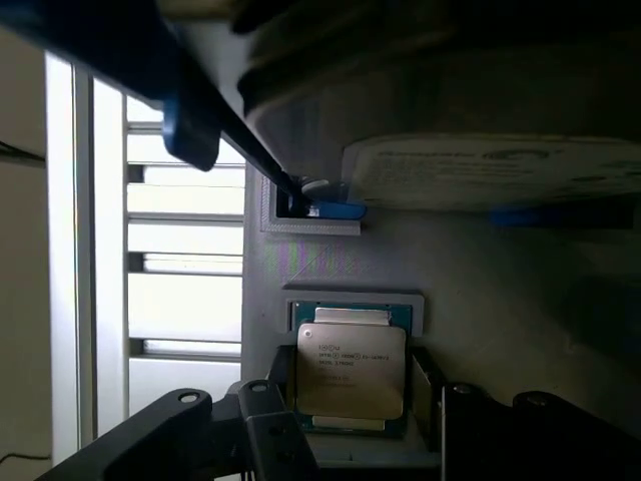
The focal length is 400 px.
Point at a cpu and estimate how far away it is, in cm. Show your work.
Pixel: (351, 372)
Edge pixels: (348, 432), (353, 309)
Size in the image = √((353 − 348)² + (432 − 309)²) = 123 px
Actual size ≈ 4.5 cm
Distance = focal length × actual size ÷ size in the image = 400 × 4.5 ÷ 123 = 14.6 cm
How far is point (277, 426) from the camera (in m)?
0.08
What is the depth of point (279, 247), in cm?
16.3
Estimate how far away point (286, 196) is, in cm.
13.3
